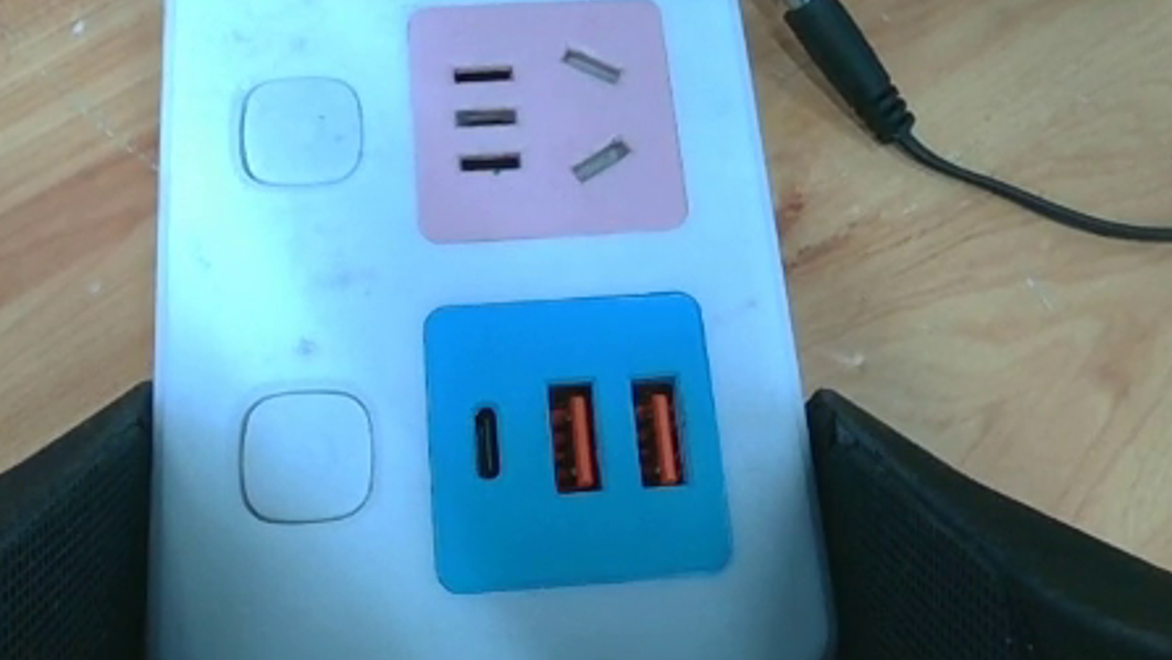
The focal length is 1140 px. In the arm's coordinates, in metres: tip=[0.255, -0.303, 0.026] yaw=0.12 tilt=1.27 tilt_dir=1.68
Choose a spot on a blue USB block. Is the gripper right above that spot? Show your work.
Blue USB block: pixel (579, 443)
Spot straight below the gripper: (506, 413)
Error right in the picture ≈ 0.008 m
Error up in the picture ≈ -0.008 m
Picture right, in the arm's axes = (cos(yaw), sin(yaw)) = (cos(0.12), sin(0.12)) = (0.993, 0.120)
Picture up, in the arm's axes = (-sin(yaw), cos(yaw)) = (-0.120, 0.993)
Move = error right · picture right + error up · picture up = 0.008 · (0.993, 0.120) + (-0.008) · (-0.120, 0.993) = (0.009, -0.007) m
New position = tip + move = (0.255, -0.303) + (0.009, -0.007) = (0.264, -0.310) m
Distance to move = √(0.009² + (-0.007)²) = 0.011 m
Lined up (within 0.02 m)? 0.011 < 0.02, so yes
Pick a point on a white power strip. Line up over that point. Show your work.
White power strip: pixel (203, 290)
Spot straight below the gripper: (506, 413)
Error right in the picture ≈ -0.037 m
Error up in the picture ≈ 0.010 m
Picture right, in the arm's axes = (cos(yaw), sin(yaw)) = (cos(0.12), sin(0.12)) = (0.993, 0.120)
Picture up, in the arm's axes = (-sin(yaw), cos(yaw)) = (-0.120, 0.993)
Move = error right · picture right + error up · picture up = -0.037 · (0.993, 0.120) + 0.010 · (-0.120, 0.993) = (-0.038, 0.005) m
New position = tip + move = (0.255, -0.303) + (-0.038, 0.005) = (0.217, -0.298) m
Distance to move = √((-0.038)² + 0.005²) = 0.038 m
Lined up before moving (within 0.02 m)? 0.038 ≥ 0.02, so no
